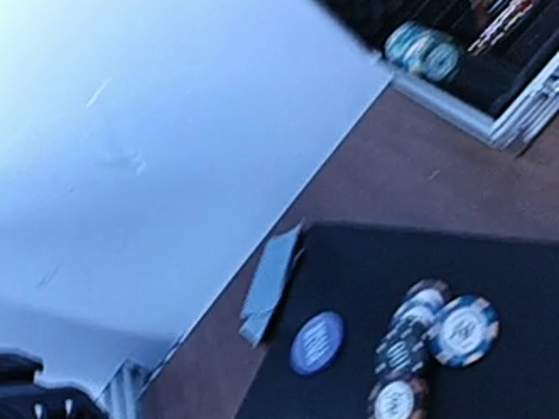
### what is distance of the surface at (9, 97) to the camera
[meters] Format: JSON
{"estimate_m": 0.514}

### What's the camera depth reading for the surface at (478, 200), in meters? Format: JSON
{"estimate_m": 0.374}

### Let me know how far beyond the surface at (66, 88) the surface at (255, 166) sits along the viewing direction. [meters] Format: JSON
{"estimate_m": 0.085}

### Determine the distance from the surface at (478, 200) to the surface at (254, 262). [meters] Format: JSON
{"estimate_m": 0.254}

### Give me the depth of the surface at (431, 17). [meters] Format: JSON
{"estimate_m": 0.503}

### How far apart are the surface at (9, 97) and the surface at (66, 88) in real space, point to point, in meters? Format: JSON
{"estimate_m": 0.059}

### Is the gap between the camera and the surface at (254, 262) smaller than 1 meter? Format: JSON
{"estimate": true}

### Straight-line distance, the surface at (255, 166) to the surface at (152, 16), in meters? Format: JSON
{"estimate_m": 0.192}

